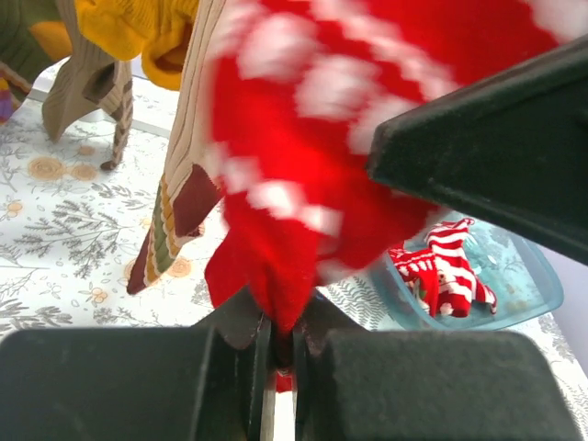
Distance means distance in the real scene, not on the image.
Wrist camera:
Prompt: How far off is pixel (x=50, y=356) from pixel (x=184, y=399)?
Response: 0.5 in.

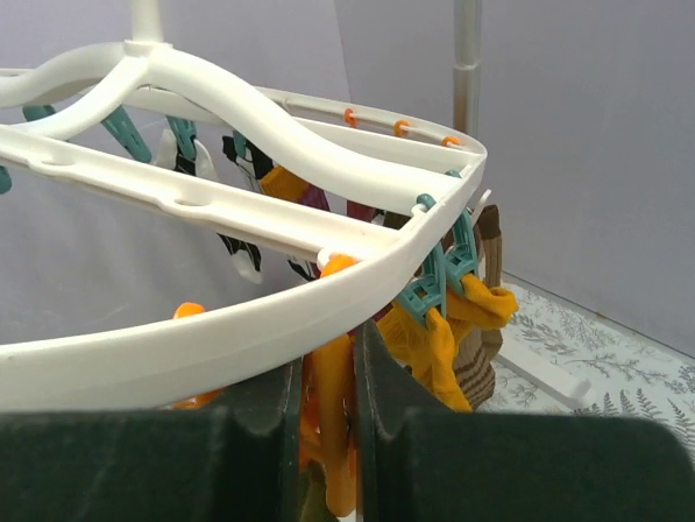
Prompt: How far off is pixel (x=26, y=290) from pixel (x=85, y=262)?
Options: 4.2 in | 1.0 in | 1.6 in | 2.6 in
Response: 2.6 in

